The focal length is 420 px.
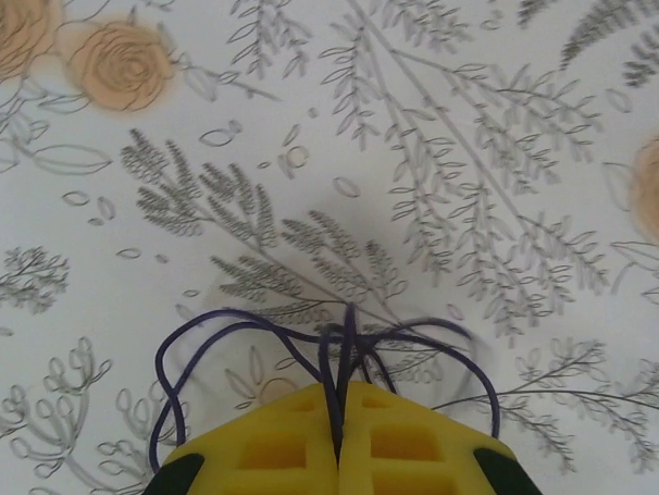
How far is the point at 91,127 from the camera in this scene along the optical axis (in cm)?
11.9

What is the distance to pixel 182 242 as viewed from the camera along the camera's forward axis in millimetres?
118

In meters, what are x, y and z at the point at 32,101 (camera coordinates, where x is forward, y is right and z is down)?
(0.119, -0.084, -0.041)

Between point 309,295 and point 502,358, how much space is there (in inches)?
2.31

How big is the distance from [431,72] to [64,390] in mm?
137

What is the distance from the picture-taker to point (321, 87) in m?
0.125

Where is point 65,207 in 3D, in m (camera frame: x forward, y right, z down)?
(0.117, -0.073, -0.011)

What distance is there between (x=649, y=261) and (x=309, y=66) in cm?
11.8

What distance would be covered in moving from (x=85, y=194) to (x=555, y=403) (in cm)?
14.6

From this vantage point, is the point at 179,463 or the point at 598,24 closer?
the point at 179,463

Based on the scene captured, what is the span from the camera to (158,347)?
11.5 cm

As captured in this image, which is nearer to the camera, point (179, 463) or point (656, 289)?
point (179, 463)

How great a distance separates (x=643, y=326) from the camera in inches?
4.91

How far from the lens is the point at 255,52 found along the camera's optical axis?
124mm

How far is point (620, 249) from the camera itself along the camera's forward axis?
0.415 feet

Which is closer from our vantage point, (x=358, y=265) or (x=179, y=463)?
(x=179, y=463)

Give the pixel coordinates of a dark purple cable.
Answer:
(239, 323)

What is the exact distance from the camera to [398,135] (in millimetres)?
125
